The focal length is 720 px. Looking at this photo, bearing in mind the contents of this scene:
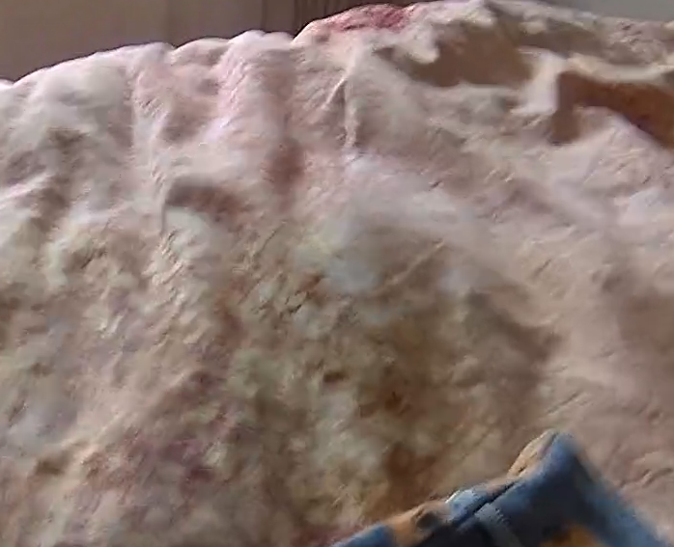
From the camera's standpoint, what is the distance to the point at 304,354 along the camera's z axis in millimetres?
208

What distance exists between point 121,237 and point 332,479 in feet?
0.404

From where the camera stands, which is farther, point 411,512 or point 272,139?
point 272,139

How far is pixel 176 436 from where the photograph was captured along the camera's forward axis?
18.1cm

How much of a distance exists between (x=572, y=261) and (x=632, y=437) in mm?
70

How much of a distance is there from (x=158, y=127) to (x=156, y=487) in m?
0.181

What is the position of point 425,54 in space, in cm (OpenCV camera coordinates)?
(5.2, -12.1, 38.2)

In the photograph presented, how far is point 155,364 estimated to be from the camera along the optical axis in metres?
0.200

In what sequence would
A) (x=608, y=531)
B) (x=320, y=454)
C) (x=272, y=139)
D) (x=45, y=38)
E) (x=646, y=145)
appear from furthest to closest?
(x=45, y=38) > (x=646, y=145) > (x=272, y=139) > (x=320, y=454) > (x=608, y=531)

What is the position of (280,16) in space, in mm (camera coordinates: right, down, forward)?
(-100, -559, 1488)

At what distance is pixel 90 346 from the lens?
206 mm

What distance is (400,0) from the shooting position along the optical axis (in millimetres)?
1600

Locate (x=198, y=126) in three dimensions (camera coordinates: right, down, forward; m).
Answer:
(-0.059, -0.066, 0.310)

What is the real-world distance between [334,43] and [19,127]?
17.3cm

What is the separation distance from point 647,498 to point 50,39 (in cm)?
149.8

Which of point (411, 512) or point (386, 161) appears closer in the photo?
point (411, 512)

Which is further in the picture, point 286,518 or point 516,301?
point 516,301

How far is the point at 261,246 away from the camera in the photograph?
23.7 centimetres

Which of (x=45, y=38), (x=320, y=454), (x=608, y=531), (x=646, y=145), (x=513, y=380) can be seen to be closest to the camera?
(x=608, y=531)

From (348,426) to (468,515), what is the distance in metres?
0.046

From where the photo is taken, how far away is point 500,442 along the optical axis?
20.0cm

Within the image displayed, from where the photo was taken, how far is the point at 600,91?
15.34 inches

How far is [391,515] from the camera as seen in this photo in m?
0.178
